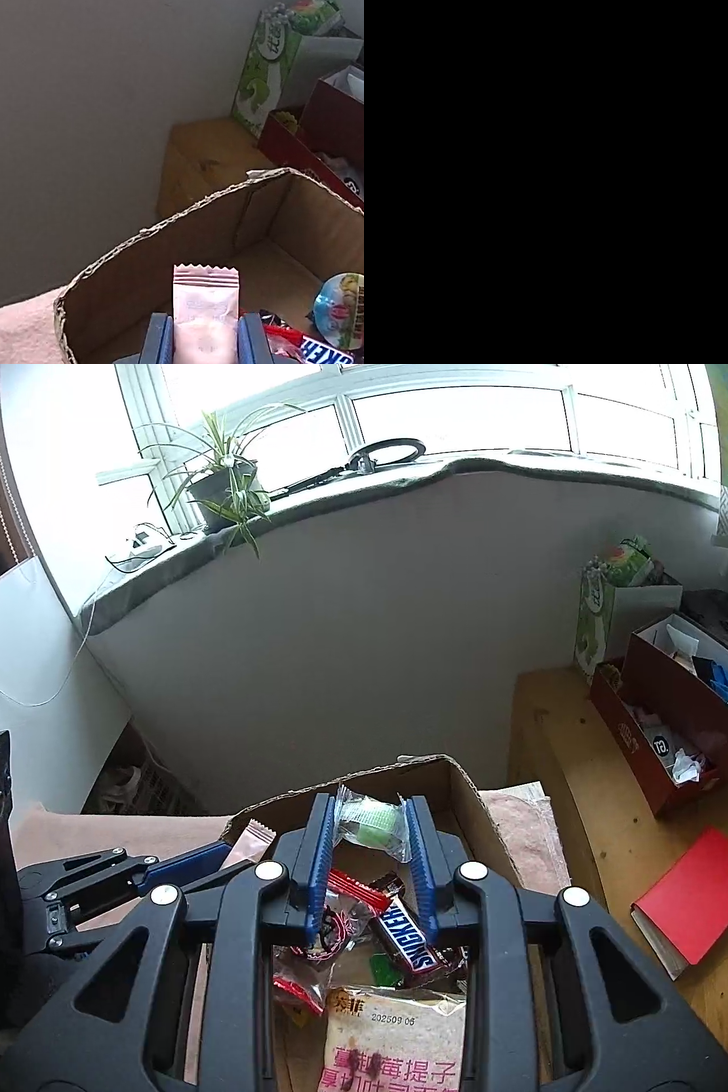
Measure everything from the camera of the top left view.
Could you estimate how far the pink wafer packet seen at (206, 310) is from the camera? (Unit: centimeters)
12.7
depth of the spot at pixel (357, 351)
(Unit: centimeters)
19.2
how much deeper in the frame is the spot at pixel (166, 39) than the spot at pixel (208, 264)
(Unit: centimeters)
42.2
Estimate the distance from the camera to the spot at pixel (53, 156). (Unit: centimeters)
69.3
